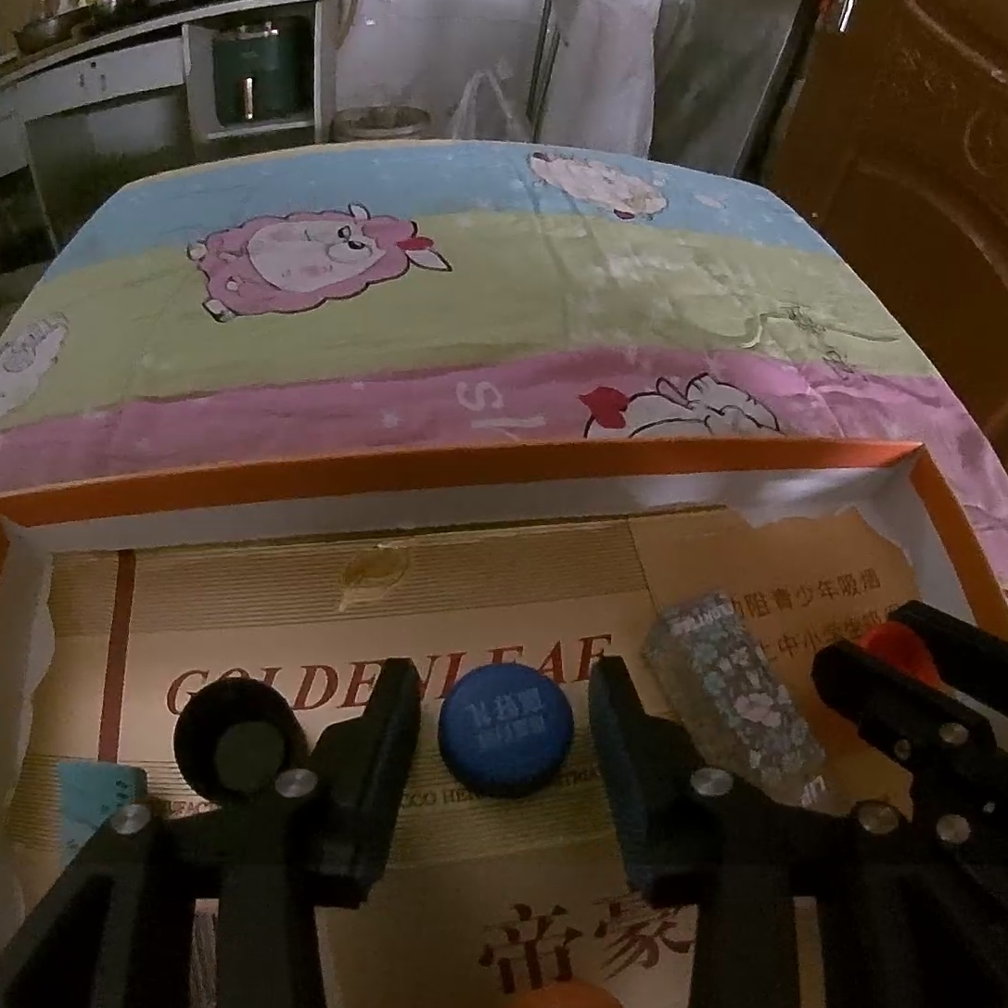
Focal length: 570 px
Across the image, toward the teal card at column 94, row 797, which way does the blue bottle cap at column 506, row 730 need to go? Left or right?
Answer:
left
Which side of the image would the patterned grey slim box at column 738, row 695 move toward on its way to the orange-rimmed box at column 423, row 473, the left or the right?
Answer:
left
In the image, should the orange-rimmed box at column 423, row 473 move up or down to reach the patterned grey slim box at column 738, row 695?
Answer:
down
